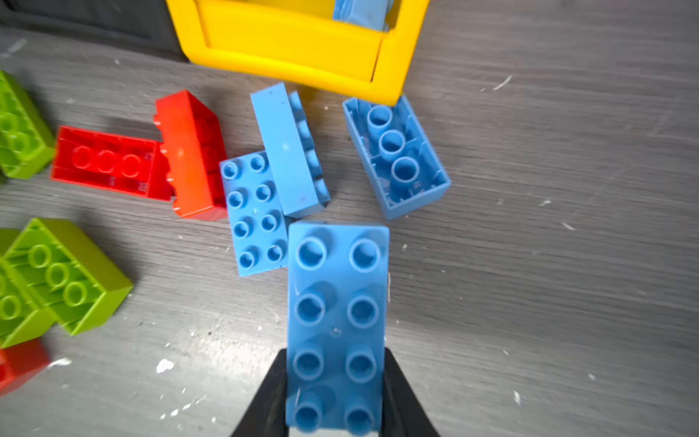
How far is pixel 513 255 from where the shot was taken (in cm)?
14.6

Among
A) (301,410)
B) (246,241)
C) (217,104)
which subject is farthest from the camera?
(217,104)

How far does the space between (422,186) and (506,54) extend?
10.3 centimetres

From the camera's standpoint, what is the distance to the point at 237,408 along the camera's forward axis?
155mm

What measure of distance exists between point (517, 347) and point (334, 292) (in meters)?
0.137

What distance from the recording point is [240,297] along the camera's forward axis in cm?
15.7

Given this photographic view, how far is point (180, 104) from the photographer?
0.132 meters

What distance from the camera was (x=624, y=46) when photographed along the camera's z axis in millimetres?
146

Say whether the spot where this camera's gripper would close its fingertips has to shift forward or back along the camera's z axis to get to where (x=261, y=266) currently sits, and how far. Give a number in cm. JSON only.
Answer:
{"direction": "forward", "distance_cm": 4.3}

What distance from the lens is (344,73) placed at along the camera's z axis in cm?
12.3

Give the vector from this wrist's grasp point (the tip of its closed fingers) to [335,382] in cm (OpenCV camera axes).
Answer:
(0.1, -0.6, -2.2)

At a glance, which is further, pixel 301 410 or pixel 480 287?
pixel 480 287

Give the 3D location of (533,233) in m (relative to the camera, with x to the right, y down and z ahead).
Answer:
(0.118, 0.007, 0.145)

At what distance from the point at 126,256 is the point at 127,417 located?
0.325 feet

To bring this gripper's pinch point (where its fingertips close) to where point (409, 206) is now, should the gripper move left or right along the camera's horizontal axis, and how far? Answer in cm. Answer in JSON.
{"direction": "right", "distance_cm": 3.9}

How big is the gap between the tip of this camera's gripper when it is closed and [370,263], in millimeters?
45

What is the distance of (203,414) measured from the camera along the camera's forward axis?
15.6 centimetres

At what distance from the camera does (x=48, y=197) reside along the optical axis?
0.172m

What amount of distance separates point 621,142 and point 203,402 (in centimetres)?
29.4

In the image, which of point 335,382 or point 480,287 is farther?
point 480,287

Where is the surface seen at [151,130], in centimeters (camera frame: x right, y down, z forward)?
(-12.5, -5.8, 16.7)

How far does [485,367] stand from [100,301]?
0.747 ft

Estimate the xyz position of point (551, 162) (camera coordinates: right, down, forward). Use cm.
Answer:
(13.0, -3.3, 14.6)

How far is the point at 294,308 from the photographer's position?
71 millimetres

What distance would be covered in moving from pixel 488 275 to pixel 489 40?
0.444ft

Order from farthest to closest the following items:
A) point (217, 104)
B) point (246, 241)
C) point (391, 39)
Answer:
point (217, 104)
point (246, 241)
point (391, 39)

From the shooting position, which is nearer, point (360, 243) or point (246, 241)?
point (360, 243)
